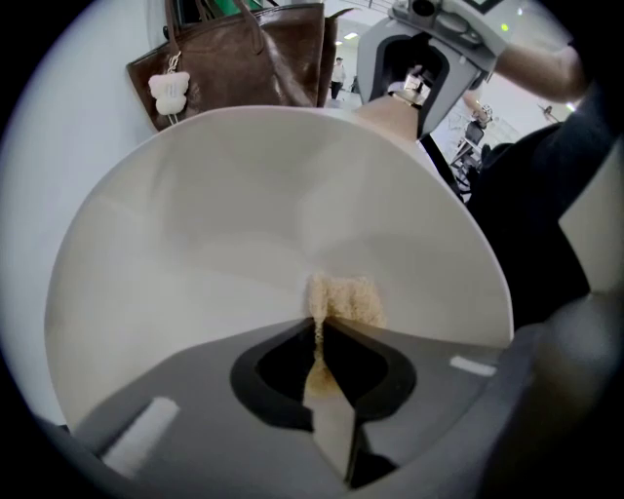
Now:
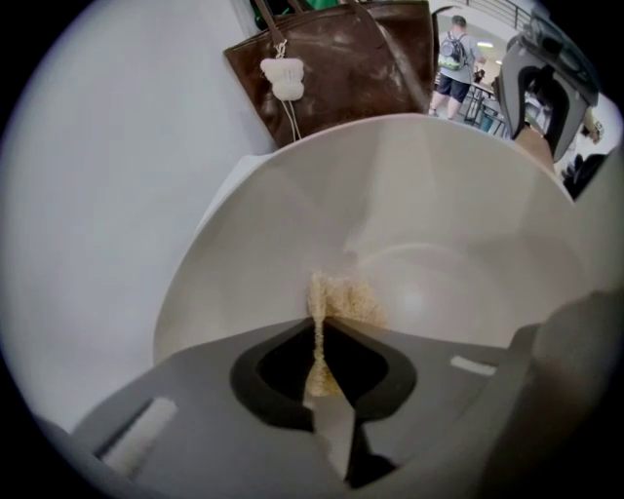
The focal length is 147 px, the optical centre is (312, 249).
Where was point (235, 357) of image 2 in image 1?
on the gripper
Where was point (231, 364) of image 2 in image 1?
on the gripper
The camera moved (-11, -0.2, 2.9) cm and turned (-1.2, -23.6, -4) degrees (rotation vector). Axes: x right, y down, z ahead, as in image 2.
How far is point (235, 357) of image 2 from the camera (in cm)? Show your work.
In image 1: it moves with the camera, so can't triangulate
Depth ~ 5.5 cm
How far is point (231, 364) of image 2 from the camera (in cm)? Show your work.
In image 1: it moves with the camera, so can't triangulate
Depth ~ 5.0 cm
